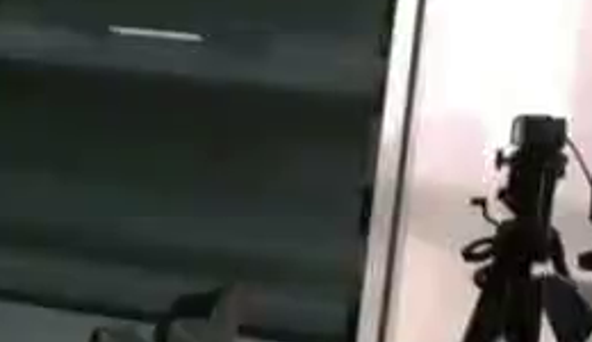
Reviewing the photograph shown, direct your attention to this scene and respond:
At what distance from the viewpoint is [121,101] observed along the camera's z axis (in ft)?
5.194

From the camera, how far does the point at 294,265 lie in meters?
1.439

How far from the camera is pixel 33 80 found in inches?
64.14

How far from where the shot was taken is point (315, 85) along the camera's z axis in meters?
1.140

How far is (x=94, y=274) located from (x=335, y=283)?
396 millimetres

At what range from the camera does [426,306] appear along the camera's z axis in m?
1.566

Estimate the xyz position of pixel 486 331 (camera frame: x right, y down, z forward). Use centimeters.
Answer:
(30.5, 25.5, 118.7)

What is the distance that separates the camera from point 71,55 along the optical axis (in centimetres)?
122.3

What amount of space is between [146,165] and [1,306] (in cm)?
84.2

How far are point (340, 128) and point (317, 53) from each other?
6.58 inches

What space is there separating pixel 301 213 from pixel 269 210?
0.064 m

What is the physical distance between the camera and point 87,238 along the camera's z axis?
1.531m

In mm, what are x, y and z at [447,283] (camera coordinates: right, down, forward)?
(319, 234, 1562)

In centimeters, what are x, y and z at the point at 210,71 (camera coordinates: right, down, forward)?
(-12.7, -15.2, 117.5)

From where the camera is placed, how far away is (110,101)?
5.210 feet

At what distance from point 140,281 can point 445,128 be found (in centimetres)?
71.4

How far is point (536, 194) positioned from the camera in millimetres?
1181
